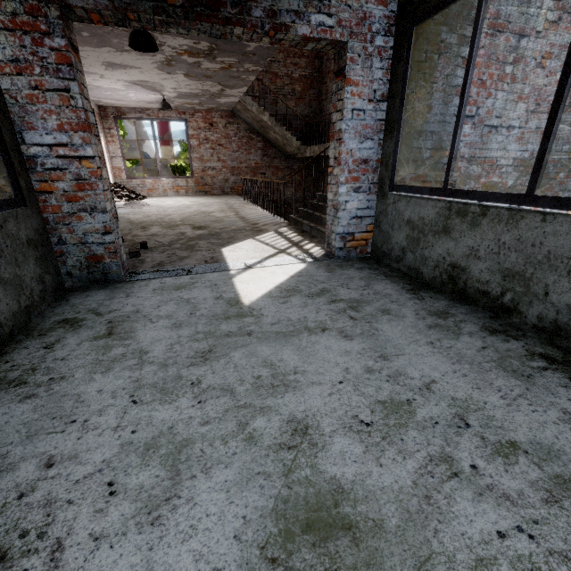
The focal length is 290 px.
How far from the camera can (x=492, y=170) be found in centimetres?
387

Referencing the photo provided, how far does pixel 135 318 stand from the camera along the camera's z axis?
7.32 feet

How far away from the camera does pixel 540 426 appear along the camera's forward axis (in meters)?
1.28

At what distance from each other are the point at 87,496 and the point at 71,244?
2.41 m

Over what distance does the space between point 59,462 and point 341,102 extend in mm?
3581

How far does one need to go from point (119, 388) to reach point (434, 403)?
1612mm

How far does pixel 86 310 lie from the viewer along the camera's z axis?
2.37 metres

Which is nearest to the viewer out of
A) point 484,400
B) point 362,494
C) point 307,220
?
point 362,494

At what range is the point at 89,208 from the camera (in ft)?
8.62

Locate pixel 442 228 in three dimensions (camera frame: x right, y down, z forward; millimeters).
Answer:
(1438, -517, 2607)

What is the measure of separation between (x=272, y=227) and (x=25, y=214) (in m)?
3.83

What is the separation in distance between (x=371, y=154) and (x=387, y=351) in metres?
2.44

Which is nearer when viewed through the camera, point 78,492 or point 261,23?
point 78,492

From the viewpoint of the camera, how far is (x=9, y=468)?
111cm

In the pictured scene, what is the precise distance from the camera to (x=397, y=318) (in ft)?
7.22

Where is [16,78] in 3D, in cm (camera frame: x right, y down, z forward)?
(-206, -158, 219)

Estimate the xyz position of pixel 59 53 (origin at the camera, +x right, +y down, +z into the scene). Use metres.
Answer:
(-1.75, -1.79, 2.21)

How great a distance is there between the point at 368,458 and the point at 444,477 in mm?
277

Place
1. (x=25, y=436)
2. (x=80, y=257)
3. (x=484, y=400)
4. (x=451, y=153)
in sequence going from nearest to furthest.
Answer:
(x=25, y=436) → (x=484, y=400) → (x=451, y=153) → (x=80, y=257)

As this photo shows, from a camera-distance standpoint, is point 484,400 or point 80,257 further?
point 80,257

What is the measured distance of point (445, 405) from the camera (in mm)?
1391

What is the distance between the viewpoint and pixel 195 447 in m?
1.19

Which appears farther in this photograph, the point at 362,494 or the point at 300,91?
the point at 300,91
